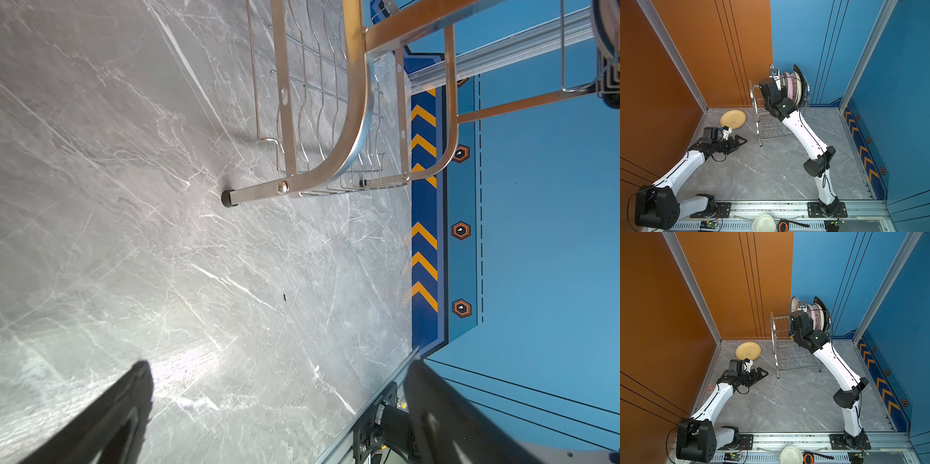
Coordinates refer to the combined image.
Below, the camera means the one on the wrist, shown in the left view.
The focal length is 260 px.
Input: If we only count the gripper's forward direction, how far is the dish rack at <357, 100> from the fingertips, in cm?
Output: 10.7 cm
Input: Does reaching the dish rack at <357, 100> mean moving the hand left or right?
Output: Right
